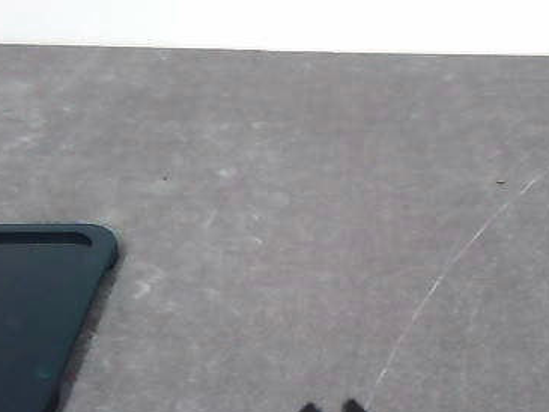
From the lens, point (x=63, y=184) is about 45.5 centimetres away.
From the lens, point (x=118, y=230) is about 40.5 centimetres away.
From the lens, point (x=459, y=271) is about 36.4 centimetres away.
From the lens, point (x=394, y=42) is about 70.0 centimetres away.
